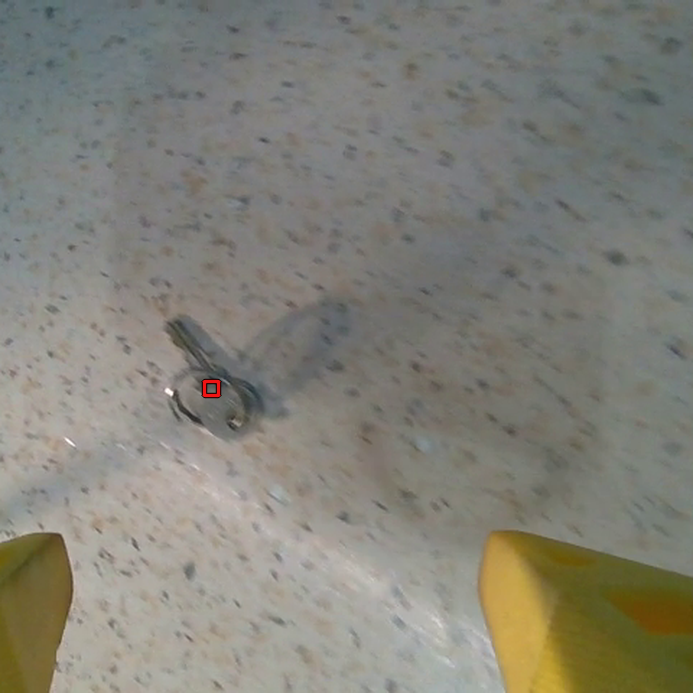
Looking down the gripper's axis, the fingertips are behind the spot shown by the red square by 7 cm.
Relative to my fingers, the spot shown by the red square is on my left.
